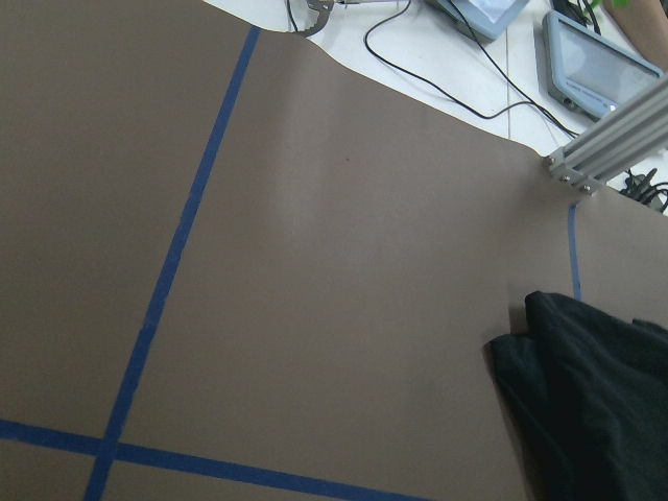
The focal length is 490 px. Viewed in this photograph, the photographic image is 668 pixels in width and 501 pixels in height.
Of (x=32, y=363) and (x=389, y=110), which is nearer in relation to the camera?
(x=32, y=363)

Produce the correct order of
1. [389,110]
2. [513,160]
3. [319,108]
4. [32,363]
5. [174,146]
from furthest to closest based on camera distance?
[513,160] > [389,110] > [319,108] > [174,146] > [32,363]

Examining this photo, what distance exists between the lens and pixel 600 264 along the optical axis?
1.804ft

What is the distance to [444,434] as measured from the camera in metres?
0.39

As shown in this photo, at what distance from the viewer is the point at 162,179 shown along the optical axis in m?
0.38

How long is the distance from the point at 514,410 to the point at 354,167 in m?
0.26

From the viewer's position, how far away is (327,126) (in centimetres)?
47.0

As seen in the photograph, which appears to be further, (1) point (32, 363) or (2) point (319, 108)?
(2) point (319, 108)

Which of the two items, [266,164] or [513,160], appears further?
[513,160]

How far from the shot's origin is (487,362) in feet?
1.41

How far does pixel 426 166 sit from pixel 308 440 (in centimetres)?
29.6

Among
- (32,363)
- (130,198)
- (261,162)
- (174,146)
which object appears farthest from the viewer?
(261,162)

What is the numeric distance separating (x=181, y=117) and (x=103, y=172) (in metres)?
0.08

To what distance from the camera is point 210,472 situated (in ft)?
1.02

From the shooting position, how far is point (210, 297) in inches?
14.09

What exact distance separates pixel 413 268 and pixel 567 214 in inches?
9.36

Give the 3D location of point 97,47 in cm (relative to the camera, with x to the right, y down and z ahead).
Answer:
(-19.8, -17.2, 40.5)

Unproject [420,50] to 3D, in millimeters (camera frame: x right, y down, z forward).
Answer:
(132, -314, 751)

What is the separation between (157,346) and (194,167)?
0.15m

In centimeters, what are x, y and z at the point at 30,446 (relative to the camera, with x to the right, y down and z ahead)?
(-17.7, 11.2, 28.1)

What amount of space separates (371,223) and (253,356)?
165 mm

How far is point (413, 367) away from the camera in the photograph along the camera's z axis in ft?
1.32

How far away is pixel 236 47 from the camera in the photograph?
0.47 meters
